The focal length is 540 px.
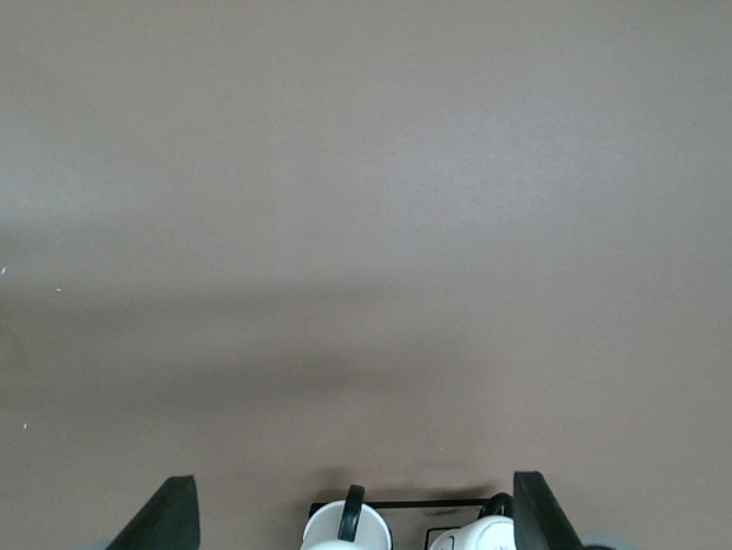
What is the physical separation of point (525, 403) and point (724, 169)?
336mm

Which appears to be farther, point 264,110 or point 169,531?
point 264,110

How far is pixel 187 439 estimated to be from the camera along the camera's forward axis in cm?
63.6

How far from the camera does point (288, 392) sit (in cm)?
62.2

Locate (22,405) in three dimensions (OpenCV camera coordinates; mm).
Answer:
(-406, 155, 646)

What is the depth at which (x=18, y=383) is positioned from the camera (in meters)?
0.64

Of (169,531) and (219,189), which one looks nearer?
(169,531)

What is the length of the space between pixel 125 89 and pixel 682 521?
805 millimetres

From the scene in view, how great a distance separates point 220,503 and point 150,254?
12.06 inches

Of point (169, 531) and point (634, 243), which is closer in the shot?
point (169, 531)

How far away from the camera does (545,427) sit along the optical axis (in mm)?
603

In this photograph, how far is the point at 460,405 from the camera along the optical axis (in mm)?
608

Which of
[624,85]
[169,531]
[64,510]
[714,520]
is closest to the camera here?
[169,531]

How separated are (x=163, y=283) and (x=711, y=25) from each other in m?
0.66

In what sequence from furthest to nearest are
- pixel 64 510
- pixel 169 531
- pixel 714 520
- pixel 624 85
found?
pixel 64 510, pixel 714 520, pixel 624 85, pixel 169 531

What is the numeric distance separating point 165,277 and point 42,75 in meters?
0.26

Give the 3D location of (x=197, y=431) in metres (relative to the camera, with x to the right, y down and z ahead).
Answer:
(-0.198, 0.184, 0.634)

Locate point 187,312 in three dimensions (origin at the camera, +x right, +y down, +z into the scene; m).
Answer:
(-0.203, 0.043, 0.620)

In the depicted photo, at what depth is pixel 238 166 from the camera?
1.964 feet

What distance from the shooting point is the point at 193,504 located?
5.80 inches

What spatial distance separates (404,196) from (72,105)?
0.38 metres

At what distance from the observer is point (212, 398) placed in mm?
629

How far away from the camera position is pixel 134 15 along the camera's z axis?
1.935 feet
